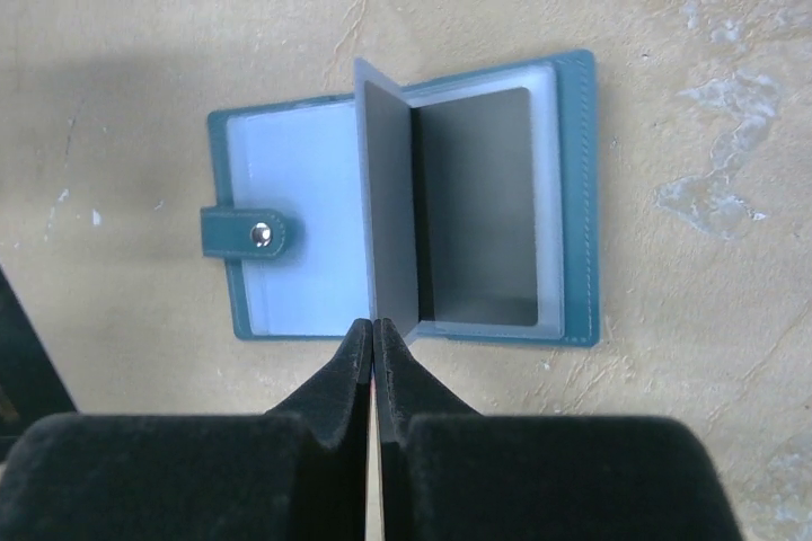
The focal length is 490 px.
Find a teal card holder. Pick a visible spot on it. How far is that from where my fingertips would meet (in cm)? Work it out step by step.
Where the fingertips would meet: at (372, 328), depth ≈ 15.0 cm
Teal card holder: at (403, 211), depth ≈ 17.9 cm
Forward = object depth - fingertip depth = 17.9 - 15.0 = 2.9 cm
Right of the fingertips ≈ 1.1 cm
Down from the fingertips ≈ -4.0 cm
Total distance = √(forward² + right² + down²) = √(2.9² + 1.1² + (-4.0)²) = 5.1 cm
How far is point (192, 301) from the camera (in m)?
0.236
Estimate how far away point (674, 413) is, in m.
0.194
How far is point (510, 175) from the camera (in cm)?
17.8
